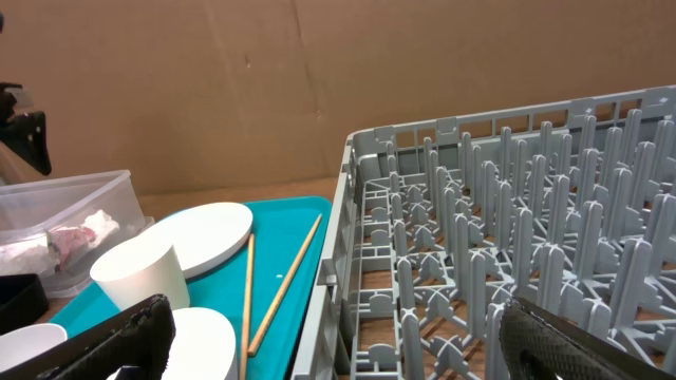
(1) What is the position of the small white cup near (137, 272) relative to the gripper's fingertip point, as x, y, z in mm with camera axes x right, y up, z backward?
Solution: (-181, -43, -218)
